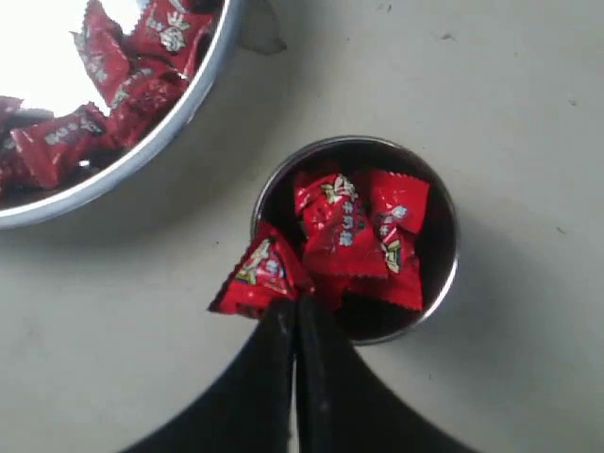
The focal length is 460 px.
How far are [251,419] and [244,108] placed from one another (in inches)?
6.92

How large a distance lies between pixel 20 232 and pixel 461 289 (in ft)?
0.686

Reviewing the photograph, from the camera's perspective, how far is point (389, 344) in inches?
8.61

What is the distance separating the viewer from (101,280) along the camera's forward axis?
220 mm

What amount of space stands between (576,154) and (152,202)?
0.201 metres

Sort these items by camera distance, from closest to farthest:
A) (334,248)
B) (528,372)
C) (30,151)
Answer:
(334,248) → (30,151) → (528,372)

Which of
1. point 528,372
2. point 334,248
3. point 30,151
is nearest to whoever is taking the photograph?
point 334,248

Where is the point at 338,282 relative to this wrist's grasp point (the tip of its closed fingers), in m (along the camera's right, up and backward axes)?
(0.012, 0.009, -0.023)

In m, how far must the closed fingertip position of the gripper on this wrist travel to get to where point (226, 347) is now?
0.110

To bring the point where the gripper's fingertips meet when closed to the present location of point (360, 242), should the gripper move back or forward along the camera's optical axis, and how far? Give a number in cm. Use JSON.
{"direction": "forward", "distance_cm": 2.4}

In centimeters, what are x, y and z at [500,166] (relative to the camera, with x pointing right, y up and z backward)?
(9.4, 1.9, -22.1)

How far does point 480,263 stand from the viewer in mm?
219

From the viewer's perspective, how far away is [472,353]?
218mm

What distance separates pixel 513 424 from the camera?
0.710ft

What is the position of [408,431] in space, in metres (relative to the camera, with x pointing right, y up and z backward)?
(0.015, -0.031, -0.064)

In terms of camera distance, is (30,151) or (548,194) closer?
(30,151)

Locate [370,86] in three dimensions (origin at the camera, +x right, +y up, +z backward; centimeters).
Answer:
(3.3, 5.8, -22.3)

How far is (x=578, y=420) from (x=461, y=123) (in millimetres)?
148

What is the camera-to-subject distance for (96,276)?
0.724 feet

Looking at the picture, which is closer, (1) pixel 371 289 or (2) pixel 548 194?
(1) pixel 371 289

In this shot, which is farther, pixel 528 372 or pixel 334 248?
pixel 528 372

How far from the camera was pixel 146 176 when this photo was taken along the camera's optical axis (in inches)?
8.73

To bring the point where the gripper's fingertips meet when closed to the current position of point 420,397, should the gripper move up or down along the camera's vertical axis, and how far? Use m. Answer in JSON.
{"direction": "down", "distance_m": 0.057}

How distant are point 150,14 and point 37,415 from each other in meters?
0.190

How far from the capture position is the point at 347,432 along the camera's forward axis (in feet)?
0.207

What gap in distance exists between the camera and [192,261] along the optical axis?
8.67 inches

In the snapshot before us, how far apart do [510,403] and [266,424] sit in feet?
0.631
